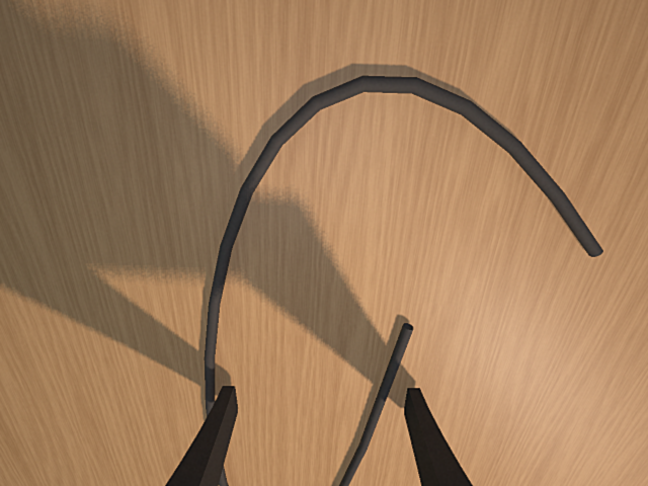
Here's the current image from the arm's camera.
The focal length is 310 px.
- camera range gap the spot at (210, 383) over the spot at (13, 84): 3.7 centimetres
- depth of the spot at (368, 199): 9.7 centimetres
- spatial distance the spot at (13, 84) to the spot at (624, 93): 16.5 centimetres
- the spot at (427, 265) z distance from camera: 10.5 centimetres
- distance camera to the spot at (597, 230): 9.8 centimetres
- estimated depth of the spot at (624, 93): 8.3 centimetres
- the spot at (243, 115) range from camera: 8.8 centimetres
